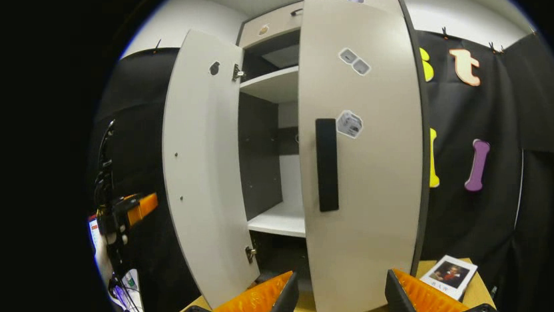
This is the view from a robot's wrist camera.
Need depth of the spot at pixel (x=382, y=171) from the camera.
Answer:
0.337 m
For the spot at pixel (x=256, y=278) and the spot at pixel (x=395, y=71), how much farther from the camera is the first?
Answer:
0.276 m
Between the spot at pixel (x=256, y=278) and the spot at pixel (x=238, y=283), how far is it?
Answer:
0.109 m
In terms of depth, which comes first from the camera: the spot at pixel (x=498, y=181) or the spot at pixel (x=409, y=103)?
Answer:
The spot at pixel (x=409, y=103)
Can you tell how far the spot at pixel (x=238, y=283) is from the camera?
Answer:
0.528 m
the depth at the spot at pixel (x=222, y=109)?
Answer:
0.570 m
